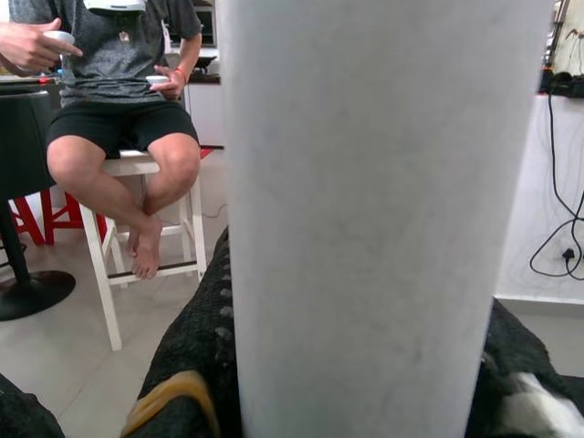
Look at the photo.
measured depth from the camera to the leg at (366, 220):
5.0 cm.
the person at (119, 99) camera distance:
112.4 cm.
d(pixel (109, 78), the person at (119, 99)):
6.6 cm.
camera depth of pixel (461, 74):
4.4 cm.
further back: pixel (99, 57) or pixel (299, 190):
Pixel (99, 57).
